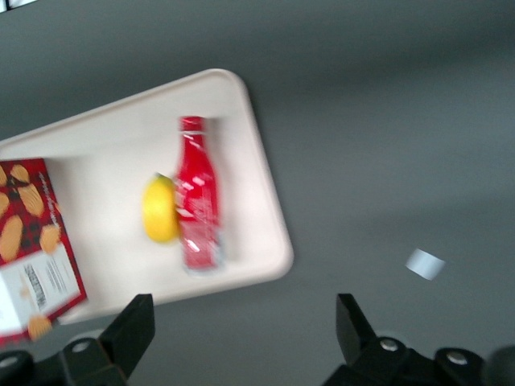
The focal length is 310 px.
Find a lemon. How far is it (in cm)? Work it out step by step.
Location: (160, 208)
Opposite edges: (155, 175), (162, 242)
Size in the image = sqrt((162 - 155)^2 + (242 - 175)^2) = 67 px
True size ≈ 8.1 cm
Depth = focal length * true size / size in the image = 310 * 8.1 / 67 = 37.5 cm
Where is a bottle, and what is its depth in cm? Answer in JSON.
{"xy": [196, 206], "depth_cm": 35.9}
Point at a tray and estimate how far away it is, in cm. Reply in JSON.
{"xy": [270, 201], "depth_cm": 39.5}
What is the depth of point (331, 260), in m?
0.401
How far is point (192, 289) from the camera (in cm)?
42.2
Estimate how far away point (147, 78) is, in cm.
39.2
